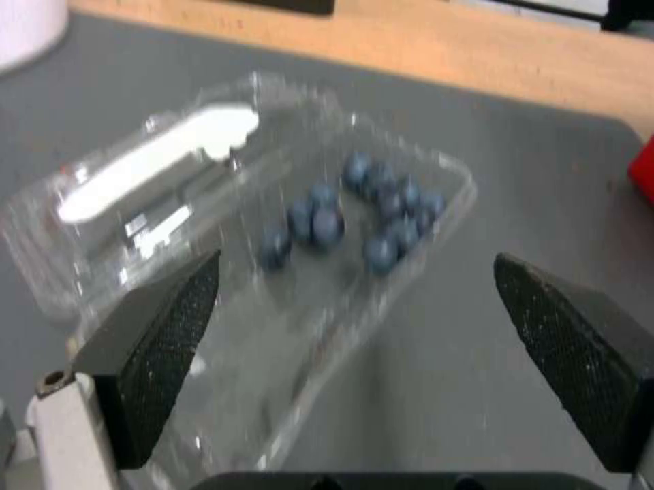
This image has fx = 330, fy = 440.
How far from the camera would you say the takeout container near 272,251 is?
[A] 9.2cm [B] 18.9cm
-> B
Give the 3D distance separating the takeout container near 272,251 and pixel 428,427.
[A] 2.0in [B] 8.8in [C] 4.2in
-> C
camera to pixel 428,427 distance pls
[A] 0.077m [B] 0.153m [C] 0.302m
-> B
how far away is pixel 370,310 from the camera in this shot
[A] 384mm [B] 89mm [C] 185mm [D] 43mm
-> C
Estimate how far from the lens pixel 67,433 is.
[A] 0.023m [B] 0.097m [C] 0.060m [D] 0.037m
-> C
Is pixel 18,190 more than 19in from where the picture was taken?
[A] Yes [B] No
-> B
